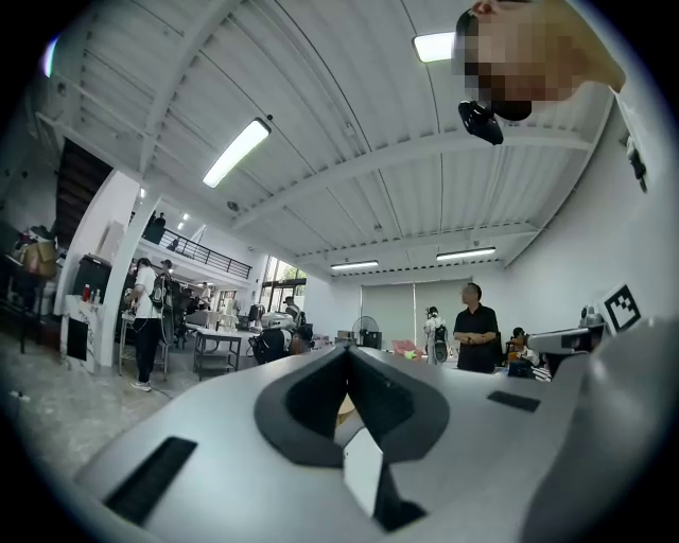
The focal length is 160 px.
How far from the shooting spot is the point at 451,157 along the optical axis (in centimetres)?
133.9

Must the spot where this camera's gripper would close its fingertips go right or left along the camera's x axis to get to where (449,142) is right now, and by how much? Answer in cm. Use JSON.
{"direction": "right", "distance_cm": 94.7}

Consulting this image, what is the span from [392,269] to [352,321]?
1962 millimetres

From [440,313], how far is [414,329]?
0.85 metres

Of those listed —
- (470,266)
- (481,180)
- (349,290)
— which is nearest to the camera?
(481,180)

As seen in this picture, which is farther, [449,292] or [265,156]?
[449,292]

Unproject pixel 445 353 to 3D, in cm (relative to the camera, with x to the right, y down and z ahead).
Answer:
(220.5, 181.5, 288.8)

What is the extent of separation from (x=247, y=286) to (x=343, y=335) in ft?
11.16

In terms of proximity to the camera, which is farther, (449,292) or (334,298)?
(334,298)

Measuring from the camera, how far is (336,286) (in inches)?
208.98

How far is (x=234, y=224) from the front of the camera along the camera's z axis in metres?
2.60

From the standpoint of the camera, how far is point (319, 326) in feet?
16.68

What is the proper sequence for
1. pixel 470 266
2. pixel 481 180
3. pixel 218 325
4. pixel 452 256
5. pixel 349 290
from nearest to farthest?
pixel 481 180
pixel 218 325
pixel 452 256
pixel 470 266
pixel 349 290

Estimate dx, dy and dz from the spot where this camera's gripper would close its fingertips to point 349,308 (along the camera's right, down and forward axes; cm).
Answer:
(20.0, 113.5, 477.5)

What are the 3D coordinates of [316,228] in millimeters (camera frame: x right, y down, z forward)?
(-489, -775, 2916)

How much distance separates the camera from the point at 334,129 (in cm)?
125.6

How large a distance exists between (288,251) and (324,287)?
2.07 metres

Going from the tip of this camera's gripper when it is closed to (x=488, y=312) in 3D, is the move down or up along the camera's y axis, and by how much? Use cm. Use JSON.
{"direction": "down", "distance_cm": 38.6}

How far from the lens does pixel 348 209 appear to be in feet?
7.77

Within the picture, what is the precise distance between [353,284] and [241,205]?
3.79m

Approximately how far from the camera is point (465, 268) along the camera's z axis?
3798 millimetres

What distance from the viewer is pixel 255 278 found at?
4.82 metres

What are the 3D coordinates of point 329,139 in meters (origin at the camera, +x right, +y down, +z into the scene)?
(-0.136, -1.323, 1.355)

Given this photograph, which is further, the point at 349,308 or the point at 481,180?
the point at 349,308

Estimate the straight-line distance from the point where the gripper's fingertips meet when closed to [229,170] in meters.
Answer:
2.05

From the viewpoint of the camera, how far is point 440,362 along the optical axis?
287.6cm

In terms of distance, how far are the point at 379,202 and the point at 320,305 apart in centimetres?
404.1
